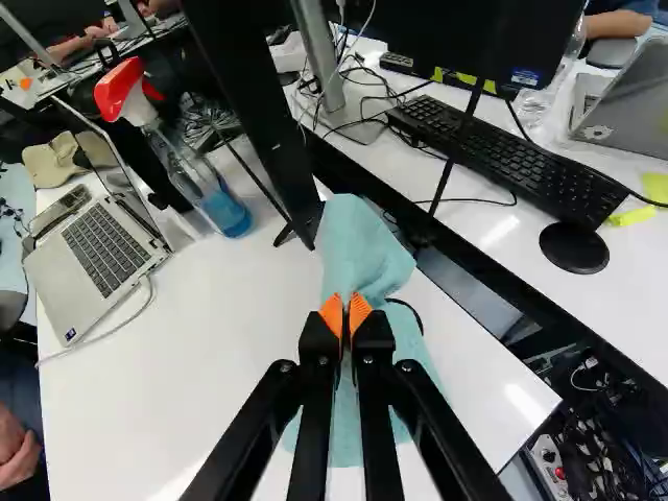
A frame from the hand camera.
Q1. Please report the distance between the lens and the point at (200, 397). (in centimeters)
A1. 34.2

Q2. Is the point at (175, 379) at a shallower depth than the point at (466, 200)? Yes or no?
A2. Yes

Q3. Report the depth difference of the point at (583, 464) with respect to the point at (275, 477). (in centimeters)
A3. 38.6

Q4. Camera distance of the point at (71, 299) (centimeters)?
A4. 45.0

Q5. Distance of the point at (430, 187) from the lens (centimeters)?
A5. 46.5

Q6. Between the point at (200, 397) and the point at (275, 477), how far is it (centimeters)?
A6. 14.6

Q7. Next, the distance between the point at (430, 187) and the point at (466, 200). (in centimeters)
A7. 6.8

